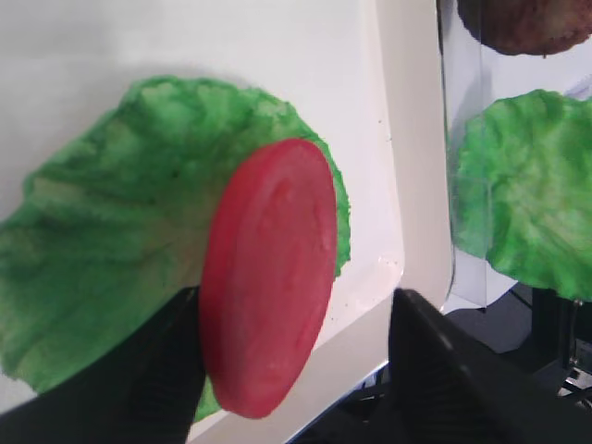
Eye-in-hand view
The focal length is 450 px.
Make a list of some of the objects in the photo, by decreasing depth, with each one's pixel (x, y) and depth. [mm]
green lettuce leaf: [522, 191], 241 mm
brown patty: [509, 27], 174 mm
green lettuce leaf: [116, 222], 127 mm

